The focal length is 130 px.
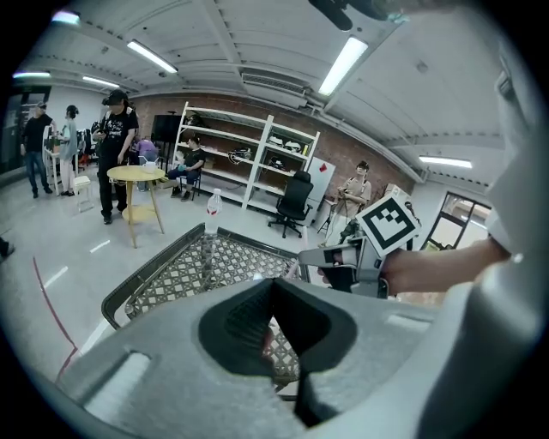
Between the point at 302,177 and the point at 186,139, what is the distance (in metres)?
3.053

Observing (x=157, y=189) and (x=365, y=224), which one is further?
(x=157, y=189)

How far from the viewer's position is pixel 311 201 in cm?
277.8

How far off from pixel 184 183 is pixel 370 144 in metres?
4.633

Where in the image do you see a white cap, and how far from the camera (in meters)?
(216, 191), 0.574 meters

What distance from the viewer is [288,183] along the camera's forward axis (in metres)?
2.354

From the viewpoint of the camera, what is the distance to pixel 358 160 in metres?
2.971

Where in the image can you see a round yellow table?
[137,173]

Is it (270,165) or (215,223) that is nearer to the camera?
(215,223)

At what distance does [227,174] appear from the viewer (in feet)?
8.796

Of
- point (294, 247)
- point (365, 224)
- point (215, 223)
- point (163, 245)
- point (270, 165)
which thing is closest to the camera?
point (365, 224)

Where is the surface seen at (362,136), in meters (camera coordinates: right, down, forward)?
(2.091, -1.948, 2.456)

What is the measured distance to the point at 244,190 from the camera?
320.4cm

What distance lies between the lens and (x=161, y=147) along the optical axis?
8.516ft

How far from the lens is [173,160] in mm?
2394

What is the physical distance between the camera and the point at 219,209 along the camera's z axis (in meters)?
0.598

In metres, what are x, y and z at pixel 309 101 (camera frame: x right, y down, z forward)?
(0.736, -2.501, 2.179)

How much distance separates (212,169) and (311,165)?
215.4 cm

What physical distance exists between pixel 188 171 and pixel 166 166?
156.0 cm
